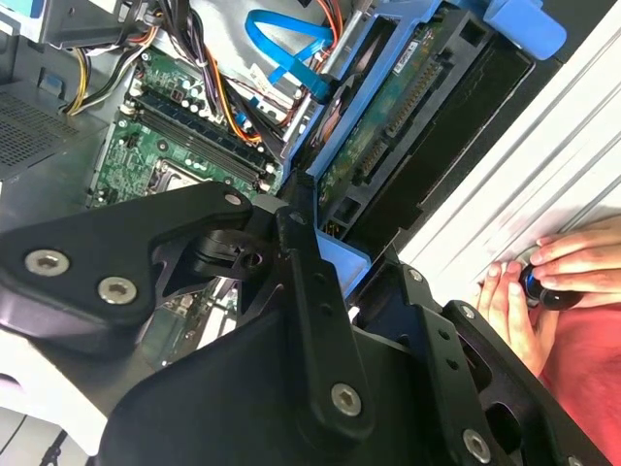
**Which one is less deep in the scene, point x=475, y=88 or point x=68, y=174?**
Point x=475, y=88

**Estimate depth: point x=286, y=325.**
Approx. 0.083 m

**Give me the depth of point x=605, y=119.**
Approx. 0.378 m

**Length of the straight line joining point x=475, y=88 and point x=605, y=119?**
Approx. 0.370 m

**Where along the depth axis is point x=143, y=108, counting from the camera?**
Approx. 0.370 m

